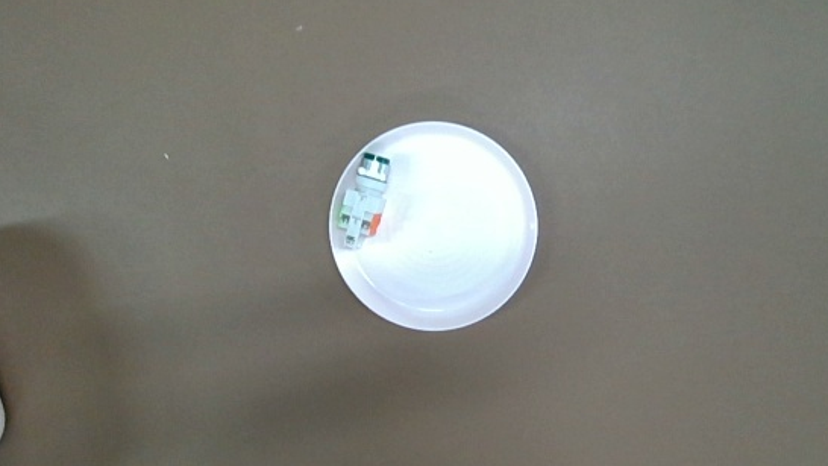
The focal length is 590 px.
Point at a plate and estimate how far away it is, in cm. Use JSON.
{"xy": [448, 257], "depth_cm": 53.9}
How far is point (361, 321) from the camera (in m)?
0.550
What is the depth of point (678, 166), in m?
0.527
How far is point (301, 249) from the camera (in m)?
0.543
